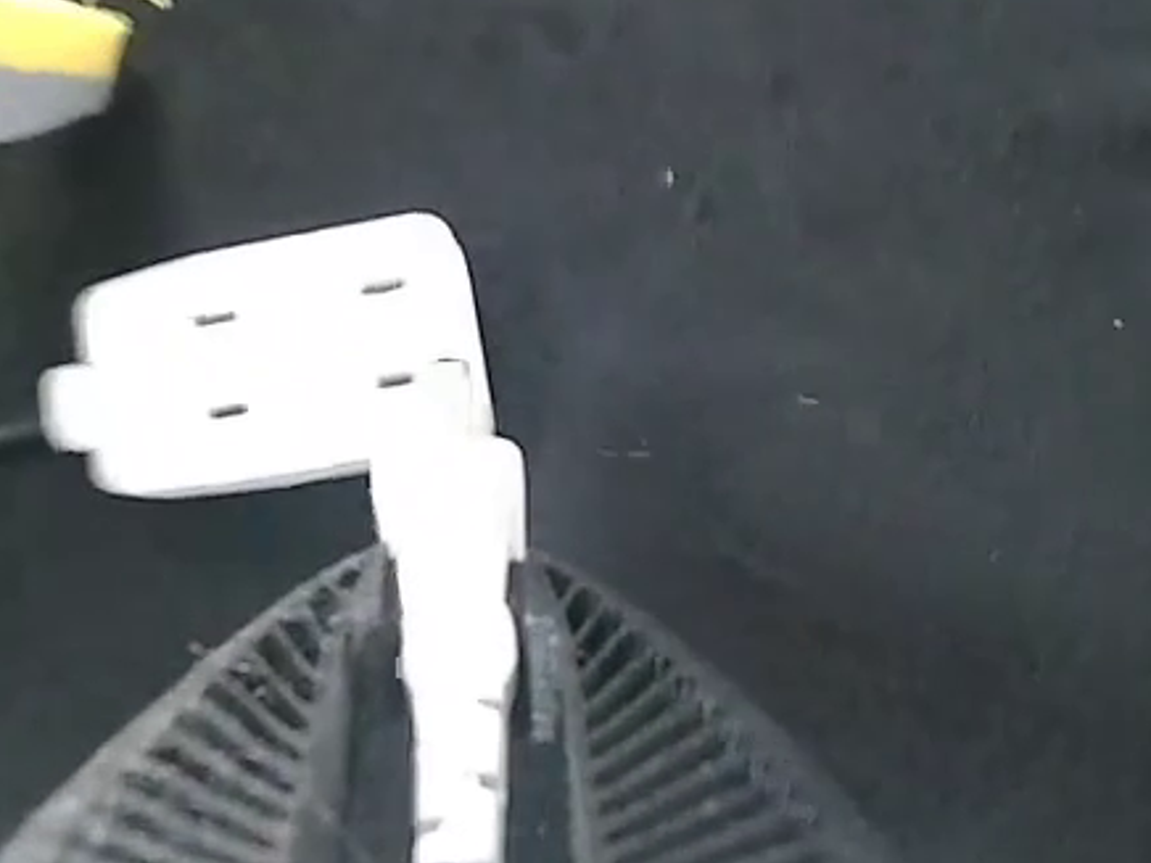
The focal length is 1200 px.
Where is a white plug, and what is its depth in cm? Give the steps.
Location: (254, 365)
Edges: (237, 248), (282, 484)
Size in pixels = √((282 − 237)² + (484 − 248)²) = 240 px
True size ≈ 3.0 cm
Distance from the camera = focal length × true size / size in pixels = 1200 × 3.0 / 240 = 15.0 cm
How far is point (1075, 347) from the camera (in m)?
0.164
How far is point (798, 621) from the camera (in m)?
0.161
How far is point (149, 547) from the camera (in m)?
0.165
